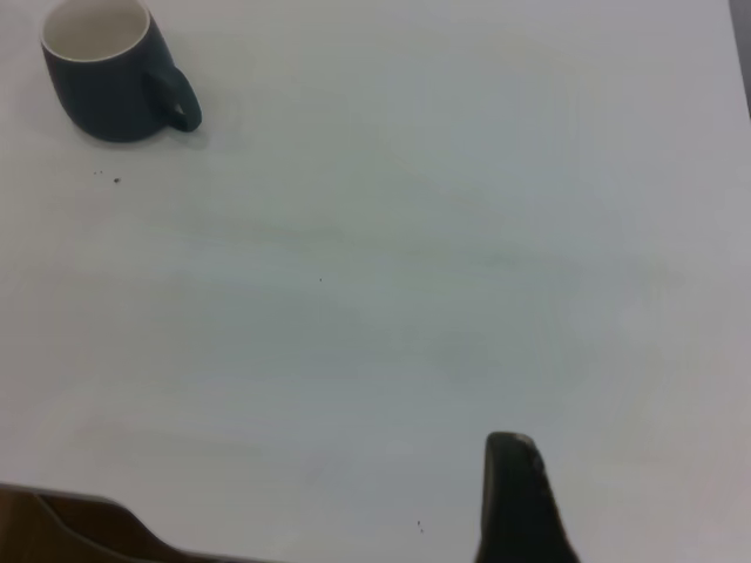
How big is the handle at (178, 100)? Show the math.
True size ≈ 5.5 cm
Opposite edges: (165, 68), (190, 130)
Size in pixels = √((190 - 165)² + (130 - 68)²) = 67 px
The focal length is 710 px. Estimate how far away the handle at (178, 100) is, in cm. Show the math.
Distance = focal length · true size / size in pixels = 710 · 5.5 / 67 = 58.3 cm
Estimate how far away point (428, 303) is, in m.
0.519
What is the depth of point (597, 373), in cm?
49.3
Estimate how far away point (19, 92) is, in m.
0.614
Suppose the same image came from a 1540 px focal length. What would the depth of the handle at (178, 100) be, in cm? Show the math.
Distance = focal length · true size / size in pixels = 1540 · 5.5 / 67 = 126.4 cm
